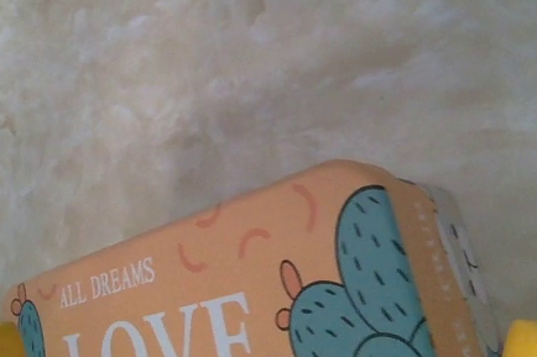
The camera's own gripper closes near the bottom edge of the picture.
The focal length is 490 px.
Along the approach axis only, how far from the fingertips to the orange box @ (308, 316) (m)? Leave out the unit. 0.022
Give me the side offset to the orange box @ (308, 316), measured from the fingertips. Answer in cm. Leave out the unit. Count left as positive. -1.1
